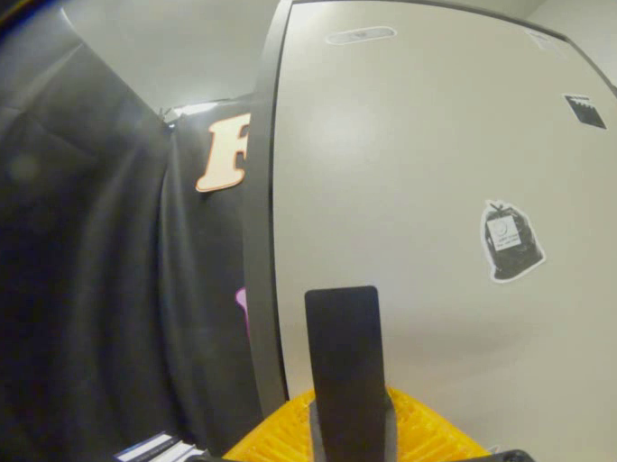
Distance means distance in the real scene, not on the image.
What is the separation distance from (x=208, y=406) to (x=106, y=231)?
569 millimetres

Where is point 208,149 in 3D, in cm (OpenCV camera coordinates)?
(-33.5, -31.6, 91.1)

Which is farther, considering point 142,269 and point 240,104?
point 240,104

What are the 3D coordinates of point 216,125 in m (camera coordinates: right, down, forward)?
(-0.325, -0.420, 0.930)

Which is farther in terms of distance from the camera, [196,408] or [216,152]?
[216,152]

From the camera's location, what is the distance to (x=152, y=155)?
83.0cm

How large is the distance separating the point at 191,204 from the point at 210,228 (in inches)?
4.45

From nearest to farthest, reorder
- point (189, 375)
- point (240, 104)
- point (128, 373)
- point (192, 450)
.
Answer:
point (192, 450)
point (128, 373)
point (189, 375)
point (240, 104)

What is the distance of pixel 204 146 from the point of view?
0.918m

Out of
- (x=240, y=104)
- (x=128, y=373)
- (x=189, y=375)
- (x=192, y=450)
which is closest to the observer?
(x=192, y=450)

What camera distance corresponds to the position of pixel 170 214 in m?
0.818

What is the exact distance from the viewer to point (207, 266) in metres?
0.756

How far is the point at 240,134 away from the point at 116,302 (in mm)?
664

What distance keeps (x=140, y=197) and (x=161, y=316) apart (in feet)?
1.265

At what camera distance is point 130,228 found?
703 mm

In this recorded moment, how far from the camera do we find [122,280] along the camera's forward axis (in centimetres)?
63.5

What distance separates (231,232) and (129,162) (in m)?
0.398

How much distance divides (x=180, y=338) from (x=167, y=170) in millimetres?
597

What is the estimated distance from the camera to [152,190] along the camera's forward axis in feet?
2.695

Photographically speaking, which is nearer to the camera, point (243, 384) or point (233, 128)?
point (243, 384)

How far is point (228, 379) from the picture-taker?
641mm

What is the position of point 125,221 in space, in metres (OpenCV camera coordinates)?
(-0.494, -0.046, 0.687)

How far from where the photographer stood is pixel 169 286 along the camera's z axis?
2.401 feet
